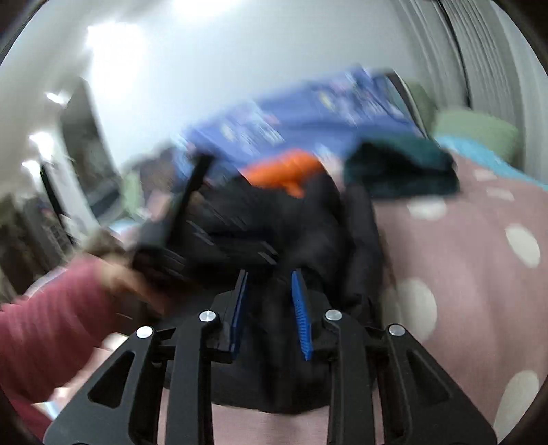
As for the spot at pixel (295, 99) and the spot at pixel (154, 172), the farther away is the spot at pixel (154, 172).
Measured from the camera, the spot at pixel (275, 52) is 1005mm away.
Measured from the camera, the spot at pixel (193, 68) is 1124mm away.
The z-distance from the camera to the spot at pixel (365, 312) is 122mm.
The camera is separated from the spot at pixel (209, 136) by 1202mm.
